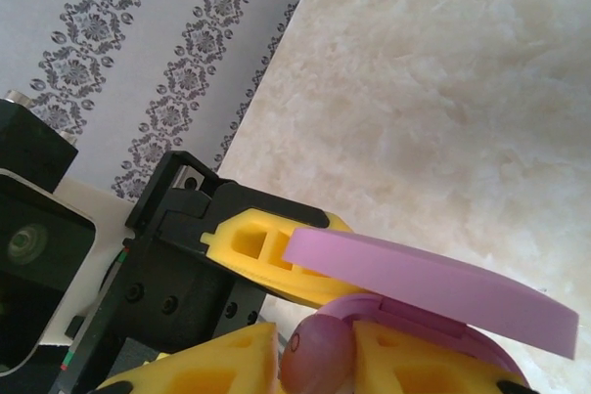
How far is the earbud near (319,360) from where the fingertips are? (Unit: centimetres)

1.3cm

